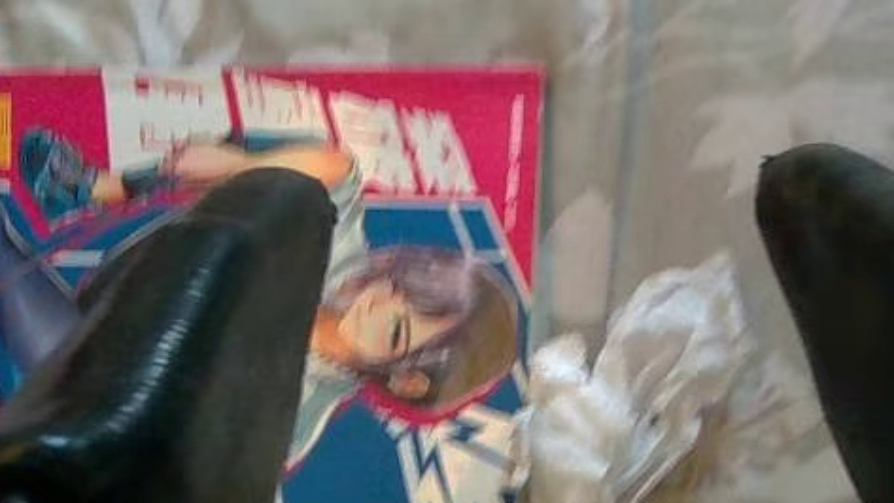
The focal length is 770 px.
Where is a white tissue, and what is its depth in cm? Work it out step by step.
Location: (603, 432)
Edge pixels: (526, 490), (734, 278)
Span in pixels = √((734 - 526)² + (490 - 278)²) = 297 px
Actual span ≈ 8.2 cm
Depth = focal length · actual span / span in pixels = 770 · 8.2 / 297 = 21.3 cm
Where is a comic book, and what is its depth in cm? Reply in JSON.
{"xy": [78, 161], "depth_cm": 24.7}
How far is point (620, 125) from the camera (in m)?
0.24
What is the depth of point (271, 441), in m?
0.08
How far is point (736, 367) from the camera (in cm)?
20.6
